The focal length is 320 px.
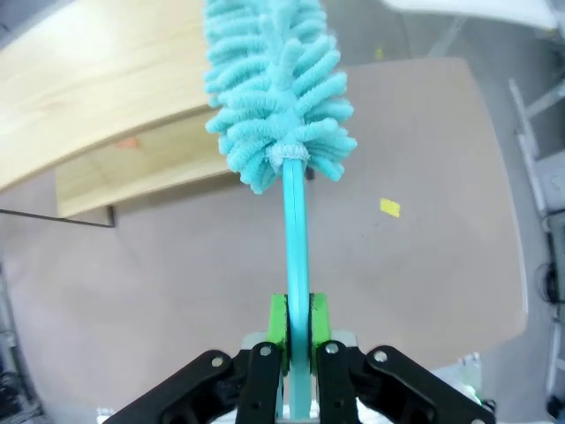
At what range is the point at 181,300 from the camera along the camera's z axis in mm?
587

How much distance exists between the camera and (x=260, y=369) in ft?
0.303

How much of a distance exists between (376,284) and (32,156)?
53.2 centimetres

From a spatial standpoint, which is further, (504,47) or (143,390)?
(504,47)

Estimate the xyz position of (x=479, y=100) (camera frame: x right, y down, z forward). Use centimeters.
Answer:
(39.9, -23.3, 50.2)

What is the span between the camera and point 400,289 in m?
0.512

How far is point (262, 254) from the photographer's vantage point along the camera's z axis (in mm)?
564

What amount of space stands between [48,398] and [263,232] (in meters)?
0.767

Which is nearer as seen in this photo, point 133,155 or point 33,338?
point 133,155

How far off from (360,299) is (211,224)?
298 millimetres

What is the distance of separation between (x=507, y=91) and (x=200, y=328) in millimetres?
1697

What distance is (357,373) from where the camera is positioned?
0.094m

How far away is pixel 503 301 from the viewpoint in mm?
469

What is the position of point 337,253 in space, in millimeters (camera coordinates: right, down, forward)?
(110, 56, 538)

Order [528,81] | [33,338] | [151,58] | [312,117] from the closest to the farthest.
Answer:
[312,117]
[151,58]
[33,338]
[528,81]

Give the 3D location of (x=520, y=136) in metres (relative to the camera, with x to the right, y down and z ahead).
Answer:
(1.207, -0.413, 1.204)

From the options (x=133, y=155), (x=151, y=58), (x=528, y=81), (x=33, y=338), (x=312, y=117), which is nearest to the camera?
(x=312, y=117)

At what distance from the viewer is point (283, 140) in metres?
0.147

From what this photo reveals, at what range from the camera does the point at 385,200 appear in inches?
20.81

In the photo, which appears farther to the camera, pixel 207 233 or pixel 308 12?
pixel 207 233

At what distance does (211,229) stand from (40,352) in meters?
0.615

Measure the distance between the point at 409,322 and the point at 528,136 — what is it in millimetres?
1372

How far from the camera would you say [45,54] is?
0.943 feet
